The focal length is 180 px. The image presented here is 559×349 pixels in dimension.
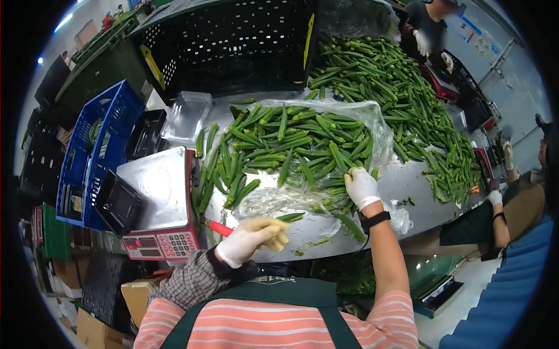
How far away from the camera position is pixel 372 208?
0.359 metres

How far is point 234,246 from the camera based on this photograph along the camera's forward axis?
0.266 metres

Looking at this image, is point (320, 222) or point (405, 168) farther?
point (405, 168)

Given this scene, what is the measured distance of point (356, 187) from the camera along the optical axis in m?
0.396

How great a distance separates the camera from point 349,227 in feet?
1.583

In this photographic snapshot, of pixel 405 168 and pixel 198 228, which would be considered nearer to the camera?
pixel 198 228

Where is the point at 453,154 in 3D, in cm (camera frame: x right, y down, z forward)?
(83.5, -10.6, 58.4)

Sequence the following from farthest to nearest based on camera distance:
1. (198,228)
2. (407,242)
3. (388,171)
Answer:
(407,242) → (388,171) → (198,228)

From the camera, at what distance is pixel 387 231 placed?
1.042 feet

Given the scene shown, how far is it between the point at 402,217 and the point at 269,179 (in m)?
0.443

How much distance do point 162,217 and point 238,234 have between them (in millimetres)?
251

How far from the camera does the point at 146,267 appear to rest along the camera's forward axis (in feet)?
3.295

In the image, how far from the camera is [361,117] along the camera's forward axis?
56.2 centimetres

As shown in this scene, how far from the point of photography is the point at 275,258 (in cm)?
45.3

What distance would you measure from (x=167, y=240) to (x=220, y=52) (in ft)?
2.711

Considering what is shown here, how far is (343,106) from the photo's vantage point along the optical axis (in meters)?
0.529

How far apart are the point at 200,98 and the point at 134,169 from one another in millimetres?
354

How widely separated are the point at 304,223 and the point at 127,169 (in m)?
0.576

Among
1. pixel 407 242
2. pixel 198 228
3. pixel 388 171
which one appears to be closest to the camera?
pixel 198 228

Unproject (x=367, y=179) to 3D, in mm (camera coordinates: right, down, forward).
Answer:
(191, 8, 390)

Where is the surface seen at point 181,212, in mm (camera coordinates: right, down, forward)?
(-252, 88, 372)

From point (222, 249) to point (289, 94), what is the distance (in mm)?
599
